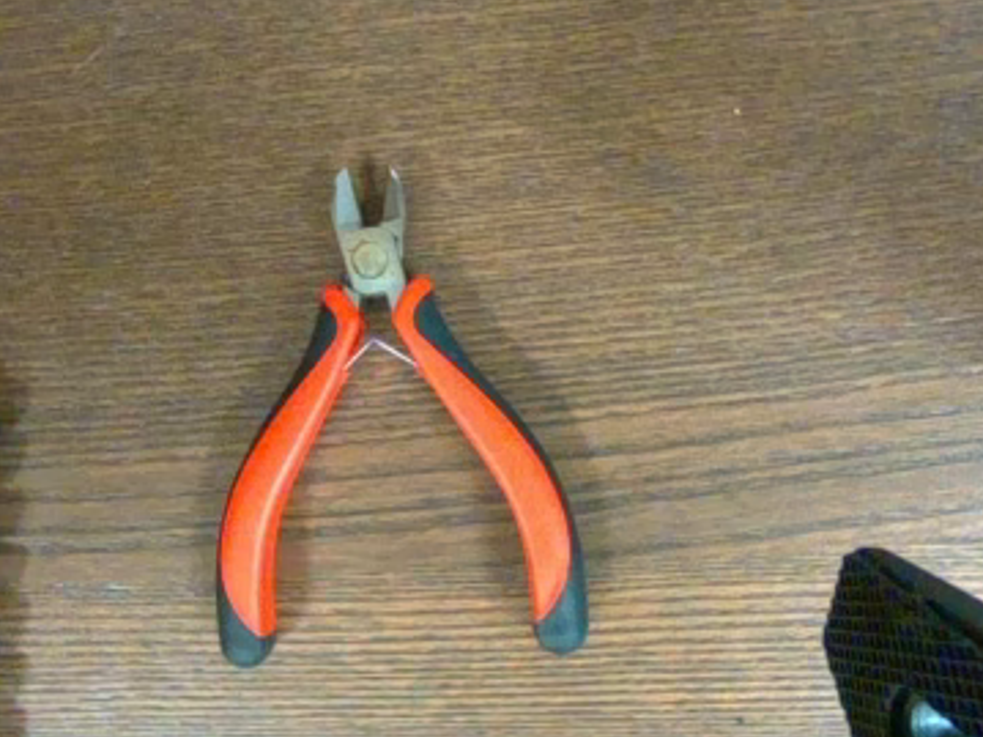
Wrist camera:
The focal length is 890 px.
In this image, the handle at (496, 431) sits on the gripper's right.
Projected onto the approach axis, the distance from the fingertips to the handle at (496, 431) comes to 8.0 centimeters.
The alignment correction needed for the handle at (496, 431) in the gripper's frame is 1.7 centimeters right and 3.4 centimeters down.
